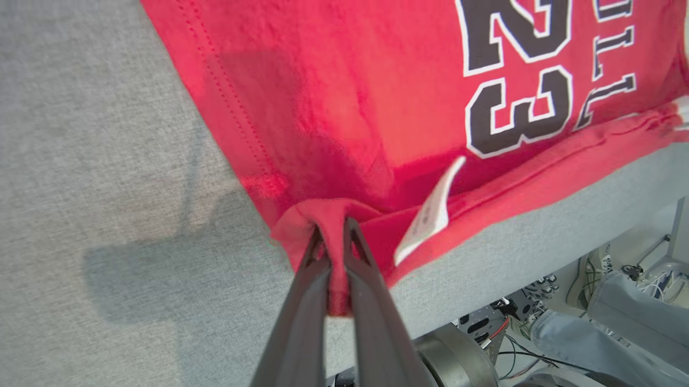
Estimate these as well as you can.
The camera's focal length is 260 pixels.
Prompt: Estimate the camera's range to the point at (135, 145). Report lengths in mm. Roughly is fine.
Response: About 107mm.

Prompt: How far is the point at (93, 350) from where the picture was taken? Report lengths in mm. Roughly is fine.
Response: About 128mm.

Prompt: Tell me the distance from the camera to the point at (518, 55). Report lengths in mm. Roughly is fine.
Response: About 150mm.

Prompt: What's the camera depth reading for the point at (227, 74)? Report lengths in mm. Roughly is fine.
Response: About 108mm.

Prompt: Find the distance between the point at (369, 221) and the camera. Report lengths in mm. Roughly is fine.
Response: About 136mm.

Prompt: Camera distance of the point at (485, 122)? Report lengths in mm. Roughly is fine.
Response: About 157mm.

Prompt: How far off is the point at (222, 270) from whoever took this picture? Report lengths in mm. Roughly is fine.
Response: About 136mm.

